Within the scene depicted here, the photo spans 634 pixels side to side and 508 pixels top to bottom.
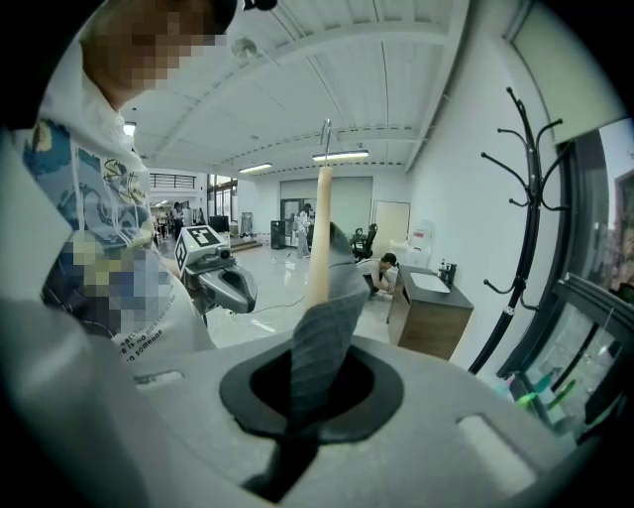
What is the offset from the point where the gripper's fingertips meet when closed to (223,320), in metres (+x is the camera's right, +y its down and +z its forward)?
(-1.136, 0.769, 1.438)

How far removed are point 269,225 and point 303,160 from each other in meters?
2.694

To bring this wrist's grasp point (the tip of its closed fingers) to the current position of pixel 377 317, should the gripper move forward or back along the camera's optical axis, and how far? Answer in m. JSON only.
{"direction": "forward", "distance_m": 1.712}

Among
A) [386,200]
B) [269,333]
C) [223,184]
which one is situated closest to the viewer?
[269,333]

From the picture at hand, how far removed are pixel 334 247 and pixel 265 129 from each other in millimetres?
3442

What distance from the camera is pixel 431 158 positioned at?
1.875m

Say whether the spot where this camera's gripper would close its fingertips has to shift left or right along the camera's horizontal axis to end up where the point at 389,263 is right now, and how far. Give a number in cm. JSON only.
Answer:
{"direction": "right", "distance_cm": 113.0}

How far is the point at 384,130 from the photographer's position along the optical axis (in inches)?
85.66

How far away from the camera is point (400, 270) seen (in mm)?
1429

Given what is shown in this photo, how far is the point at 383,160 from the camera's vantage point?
360.0cm

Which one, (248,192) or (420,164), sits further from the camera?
(248,192)

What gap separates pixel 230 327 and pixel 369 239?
3.230 m

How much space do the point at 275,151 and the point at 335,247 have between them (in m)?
4.074

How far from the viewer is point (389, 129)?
2.132 metres

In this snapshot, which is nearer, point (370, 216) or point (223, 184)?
point (370, 216)

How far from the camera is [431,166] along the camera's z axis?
6.263 feet

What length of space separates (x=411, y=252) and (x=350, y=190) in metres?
3.109

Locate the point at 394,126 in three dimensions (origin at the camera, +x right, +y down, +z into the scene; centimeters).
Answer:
(135.1, -222.5, 199.8)

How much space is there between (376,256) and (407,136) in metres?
2.979

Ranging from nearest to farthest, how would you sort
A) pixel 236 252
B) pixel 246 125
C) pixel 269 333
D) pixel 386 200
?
1. pixel 269 333
2. pixel 246 125
3. pixel 386 200
4. pixel 236 252

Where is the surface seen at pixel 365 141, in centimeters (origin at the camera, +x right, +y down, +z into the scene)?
(91.7, -217.5, 245.7)

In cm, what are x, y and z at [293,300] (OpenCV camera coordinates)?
(-36.6, 71.2, 218.5)

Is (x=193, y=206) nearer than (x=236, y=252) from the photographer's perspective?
No

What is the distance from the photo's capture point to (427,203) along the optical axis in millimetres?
2166

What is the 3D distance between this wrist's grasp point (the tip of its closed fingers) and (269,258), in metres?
4.297

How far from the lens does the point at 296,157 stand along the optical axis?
147.14 inches

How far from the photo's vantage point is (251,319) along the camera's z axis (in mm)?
1646
